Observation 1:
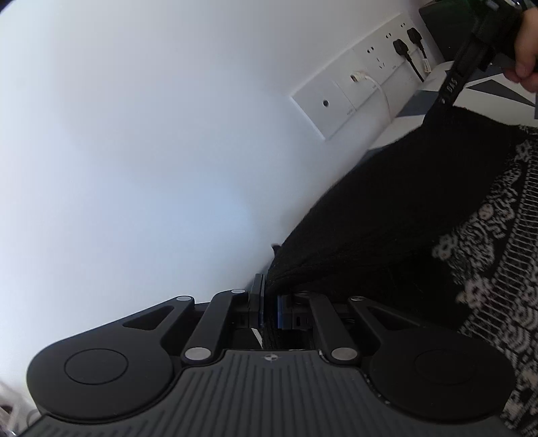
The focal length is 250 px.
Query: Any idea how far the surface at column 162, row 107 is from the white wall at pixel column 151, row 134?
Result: 4.2 centimetres
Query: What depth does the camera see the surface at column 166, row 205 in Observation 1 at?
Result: 34.0 centimetres
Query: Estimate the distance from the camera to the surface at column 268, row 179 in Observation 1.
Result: 38.4 centimetres
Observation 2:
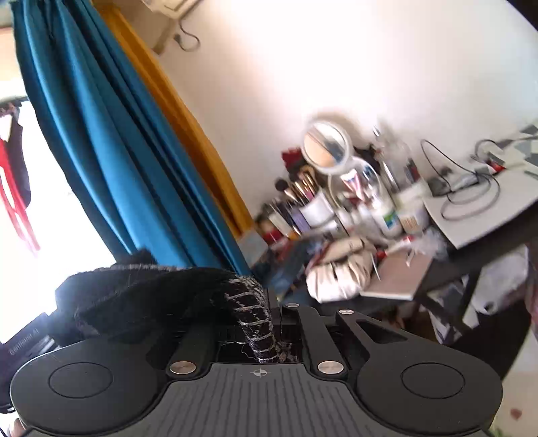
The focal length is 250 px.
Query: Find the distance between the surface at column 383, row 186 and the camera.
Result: 82.1 centimetres
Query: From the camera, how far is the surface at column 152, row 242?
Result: 61.2 centimetres
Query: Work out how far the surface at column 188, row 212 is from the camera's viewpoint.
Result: 70.5 centimetres
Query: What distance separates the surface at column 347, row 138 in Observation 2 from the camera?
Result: 86.0 centimetres
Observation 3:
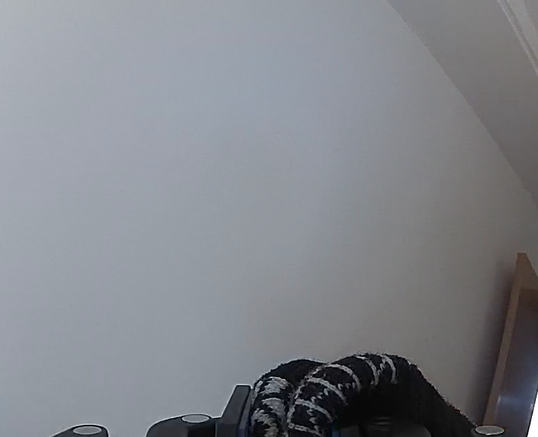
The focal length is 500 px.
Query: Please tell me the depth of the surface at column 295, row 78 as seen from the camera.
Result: 115.9 centimetres
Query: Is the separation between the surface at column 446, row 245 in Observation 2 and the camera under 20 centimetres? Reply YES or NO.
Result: NO
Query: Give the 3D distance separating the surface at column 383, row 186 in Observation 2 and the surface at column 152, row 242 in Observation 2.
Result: 78.2 centimetres
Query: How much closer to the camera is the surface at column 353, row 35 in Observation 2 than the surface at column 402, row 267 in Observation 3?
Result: 72.4 centimetres
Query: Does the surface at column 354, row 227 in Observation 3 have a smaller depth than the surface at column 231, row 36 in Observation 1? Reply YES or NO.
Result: NO
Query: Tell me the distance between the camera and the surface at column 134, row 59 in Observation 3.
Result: 89.7 centimetres
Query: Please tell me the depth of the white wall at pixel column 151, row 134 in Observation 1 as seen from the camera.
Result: 31.1 centimetres
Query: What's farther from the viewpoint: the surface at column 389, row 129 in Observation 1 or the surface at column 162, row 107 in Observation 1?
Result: the surface at column 389, row 129 in Observation 1
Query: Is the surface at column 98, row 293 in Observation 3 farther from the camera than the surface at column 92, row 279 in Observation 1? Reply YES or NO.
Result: YES
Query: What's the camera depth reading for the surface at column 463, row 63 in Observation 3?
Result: 153.6 centimetres
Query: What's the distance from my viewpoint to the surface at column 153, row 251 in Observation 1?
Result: 34.6 centimetres
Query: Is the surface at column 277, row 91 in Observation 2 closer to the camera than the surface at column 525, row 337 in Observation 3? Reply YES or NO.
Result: YES
